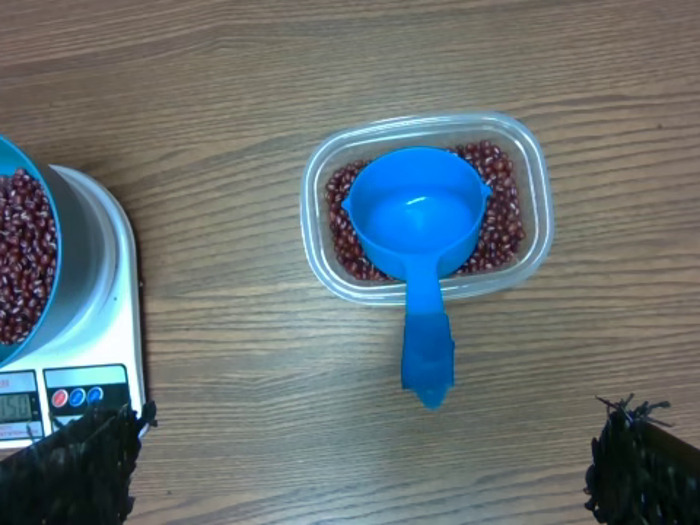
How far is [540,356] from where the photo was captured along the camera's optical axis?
0.361m

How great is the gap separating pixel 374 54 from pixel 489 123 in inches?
5.31

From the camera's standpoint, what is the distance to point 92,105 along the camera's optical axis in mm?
409

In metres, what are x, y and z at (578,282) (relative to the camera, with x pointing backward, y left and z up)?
(-0.360, -0.178, -0.015)

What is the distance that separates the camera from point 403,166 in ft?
1.026

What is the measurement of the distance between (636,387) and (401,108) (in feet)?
0.935

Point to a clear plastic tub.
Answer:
(534, 190)

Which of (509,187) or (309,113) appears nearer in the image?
(509,187)

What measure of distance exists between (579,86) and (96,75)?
40.1cm

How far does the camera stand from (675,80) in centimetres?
35.9

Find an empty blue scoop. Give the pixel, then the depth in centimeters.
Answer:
(411, 219), 33.1 centimeters

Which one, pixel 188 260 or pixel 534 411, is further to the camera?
pixel 188 260

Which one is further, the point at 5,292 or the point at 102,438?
the point at 5,292

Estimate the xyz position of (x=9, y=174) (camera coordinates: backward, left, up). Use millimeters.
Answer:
(-362, 253, 66)

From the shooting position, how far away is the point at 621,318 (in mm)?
355

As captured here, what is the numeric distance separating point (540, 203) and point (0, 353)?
1.283 ft

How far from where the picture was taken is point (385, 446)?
0.371 m

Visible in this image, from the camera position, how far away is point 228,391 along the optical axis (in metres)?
0.386

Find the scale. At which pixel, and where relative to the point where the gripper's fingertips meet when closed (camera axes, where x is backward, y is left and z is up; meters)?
(107, 292), offset (-0.270, 0.187, 0.012)

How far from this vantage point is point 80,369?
0.377 meters
